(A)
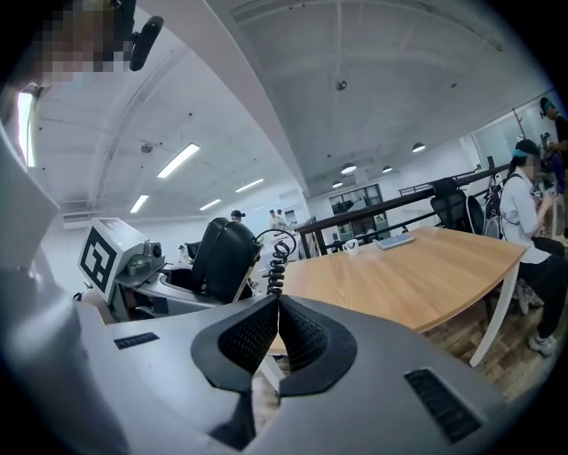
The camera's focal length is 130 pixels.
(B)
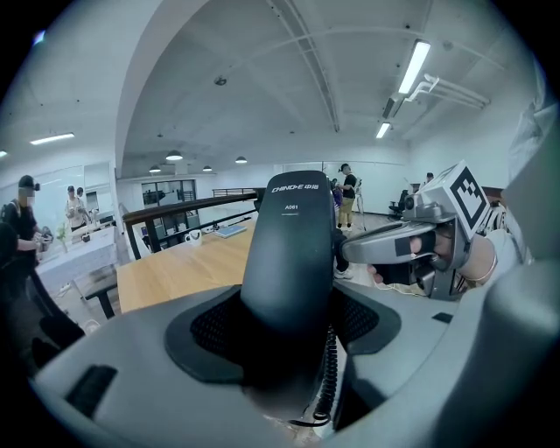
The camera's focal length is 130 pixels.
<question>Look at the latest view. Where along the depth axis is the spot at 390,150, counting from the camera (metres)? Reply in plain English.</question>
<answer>That's 3.99 m.</answer>
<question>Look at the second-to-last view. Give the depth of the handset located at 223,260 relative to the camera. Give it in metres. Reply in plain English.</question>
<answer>Somewhere near 0.13 m.</answer>
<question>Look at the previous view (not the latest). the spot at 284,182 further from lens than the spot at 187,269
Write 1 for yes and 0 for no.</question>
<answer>1</answer>
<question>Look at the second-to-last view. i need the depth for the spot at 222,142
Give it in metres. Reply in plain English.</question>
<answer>Its depth is about 2.89 m.</answer>
